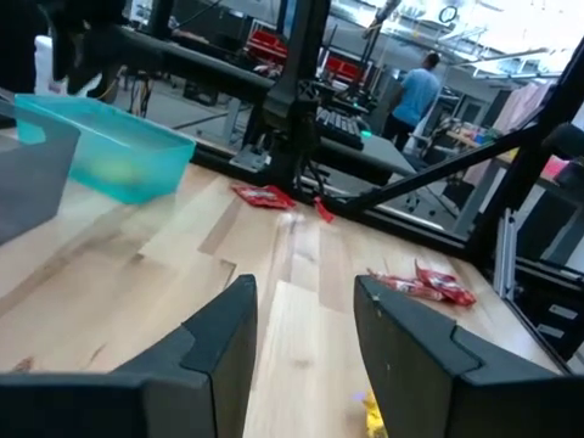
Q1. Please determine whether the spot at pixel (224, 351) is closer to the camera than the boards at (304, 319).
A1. yes

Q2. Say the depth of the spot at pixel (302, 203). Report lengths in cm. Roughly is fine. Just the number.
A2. 65

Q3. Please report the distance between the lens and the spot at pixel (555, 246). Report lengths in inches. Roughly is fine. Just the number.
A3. 84

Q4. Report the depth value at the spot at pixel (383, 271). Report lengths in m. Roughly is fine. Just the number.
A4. 0.51

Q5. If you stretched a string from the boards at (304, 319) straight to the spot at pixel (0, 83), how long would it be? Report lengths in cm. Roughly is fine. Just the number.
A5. 424

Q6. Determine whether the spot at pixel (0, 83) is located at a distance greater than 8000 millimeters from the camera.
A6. no

